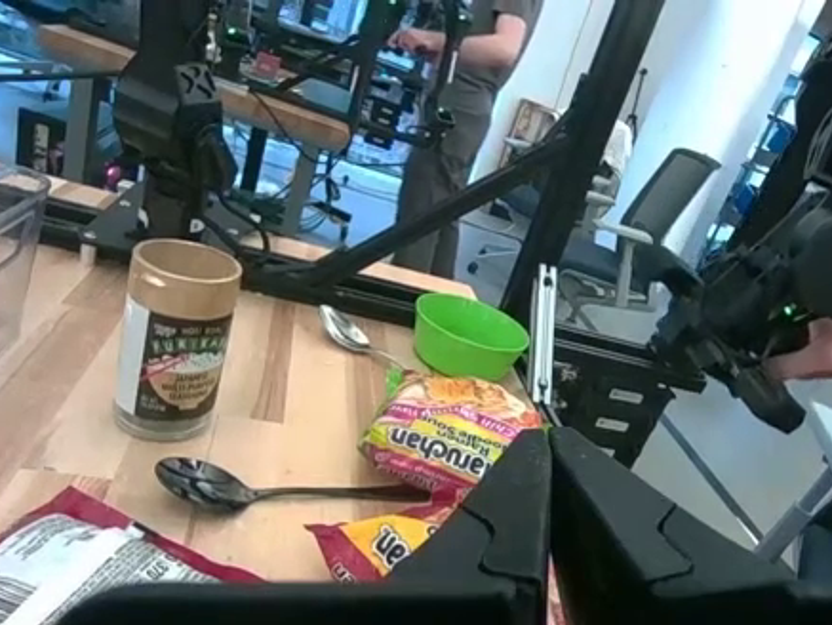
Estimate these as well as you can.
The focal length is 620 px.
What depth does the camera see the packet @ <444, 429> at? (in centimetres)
Close to 42.2 centimetres.
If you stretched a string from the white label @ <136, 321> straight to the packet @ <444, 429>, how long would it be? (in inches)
I get 7.8 inches.
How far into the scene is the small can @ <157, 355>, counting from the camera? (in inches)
I'd say 13.9 inches.
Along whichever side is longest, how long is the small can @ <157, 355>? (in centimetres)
It's about 12.1 centimetres long.
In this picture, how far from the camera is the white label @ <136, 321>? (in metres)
I'd say 0.346 metres.
